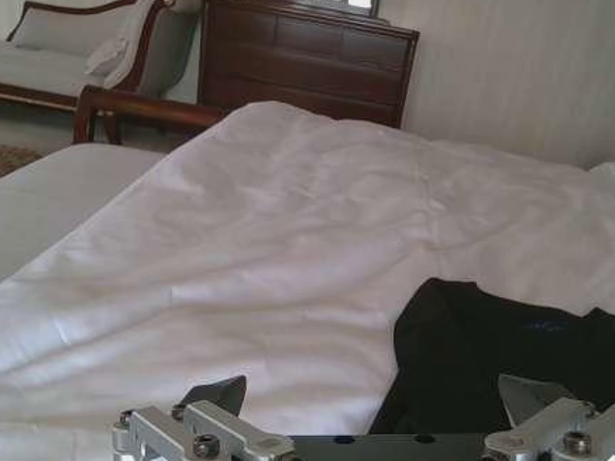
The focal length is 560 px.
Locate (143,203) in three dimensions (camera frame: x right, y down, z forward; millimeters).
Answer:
(-225, -36, 784)

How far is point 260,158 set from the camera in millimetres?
1139

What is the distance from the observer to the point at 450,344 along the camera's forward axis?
526 millimetres

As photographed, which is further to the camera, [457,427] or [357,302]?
[357,302]

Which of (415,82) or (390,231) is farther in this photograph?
(415,82)

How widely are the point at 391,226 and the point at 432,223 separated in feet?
0.282

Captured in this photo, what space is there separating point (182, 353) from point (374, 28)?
278.3cm

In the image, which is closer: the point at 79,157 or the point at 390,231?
the point at 390,231

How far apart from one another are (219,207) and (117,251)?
8.59 inches

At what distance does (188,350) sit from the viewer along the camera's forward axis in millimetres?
475

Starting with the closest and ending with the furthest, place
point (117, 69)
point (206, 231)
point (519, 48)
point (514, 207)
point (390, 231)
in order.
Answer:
1. point (206, 231)
2. point (390, 231)
3. point (514, 207)
4. point (117, 69)
5. point (519, 48)

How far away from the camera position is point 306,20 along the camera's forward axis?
2.973 metres

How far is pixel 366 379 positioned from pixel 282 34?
279.1 centimetres

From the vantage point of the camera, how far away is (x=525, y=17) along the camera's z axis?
10.780 feet

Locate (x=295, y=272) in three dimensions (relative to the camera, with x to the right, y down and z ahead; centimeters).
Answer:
(-1.4, 5.1, 66.6)

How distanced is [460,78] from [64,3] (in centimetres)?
245.6

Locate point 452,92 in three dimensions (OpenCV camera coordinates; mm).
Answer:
(909, -866, 3480)

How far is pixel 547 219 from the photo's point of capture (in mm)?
1049

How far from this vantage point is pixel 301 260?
0.700 meters

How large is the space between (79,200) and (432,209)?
2.539 feet

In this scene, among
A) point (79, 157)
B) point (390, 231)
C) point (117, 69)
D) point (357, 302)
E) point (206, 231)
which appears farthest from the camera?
point (117, 69)

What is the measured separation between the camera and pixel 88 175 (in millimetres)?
1416

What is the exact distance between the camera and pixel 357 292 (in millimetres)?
649
